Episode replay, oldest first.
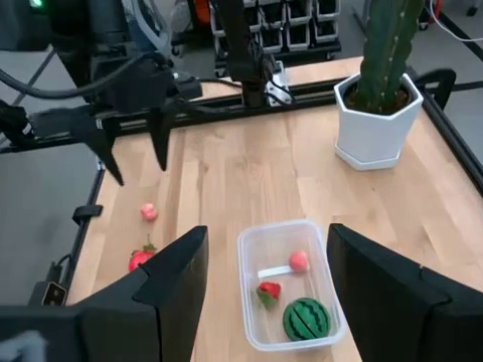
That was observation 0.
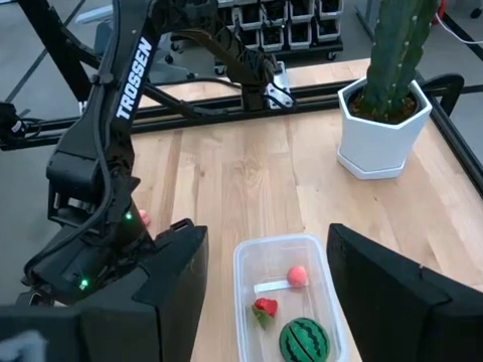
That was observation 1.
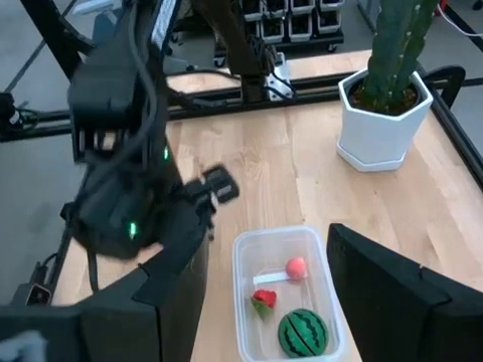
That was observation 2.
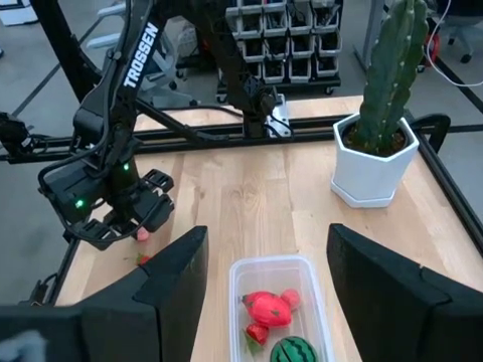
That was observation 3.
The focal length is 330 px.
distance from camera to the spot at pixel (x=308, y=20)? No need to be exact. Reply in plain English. The spot at pixel (x=308, y=20) has a depth from the camera of 2138 millimetres.
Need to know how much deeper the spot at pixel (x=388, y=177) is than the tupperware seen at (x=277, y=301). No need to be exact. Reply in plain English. The range offset of the spot at pixel (x=388, y=177) beyond the tupperware seen at (x=277, y=301) is 95 millimetres.
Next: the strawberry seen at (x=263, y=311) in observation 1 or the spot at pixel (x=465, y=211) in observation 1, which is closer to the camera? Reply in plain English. Of the spot at pixel (x=465, y=211) in observation 1 and the strawberry seen at (x=263, y=311) in observation 1, the one nearer the lens is the strawberry seen at (x=263, y=311) in observation 1.
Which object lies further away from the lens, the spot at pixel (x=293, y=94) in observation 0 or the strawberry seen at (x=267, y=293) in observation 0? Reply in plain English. Between the spot at pixel (x=293, y=94) in observation 0 and the strawberry seen at (x=267, y=293) in observation 0, the one lying at greater depth is the spot at pixel (x=293, y=94) in observation 0.
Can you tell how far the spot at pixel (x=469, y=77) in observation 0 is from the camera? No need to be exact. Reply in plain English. The spot at pixel (x=469, y=77) in observation 0 is at a depth of 2071 millimetres.
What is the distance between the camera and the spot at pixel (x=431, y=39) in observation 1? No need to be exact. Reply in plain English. The camera is separated from the spot at pixel (x=431, y=39) in observation 1 by 2418 millimetres.
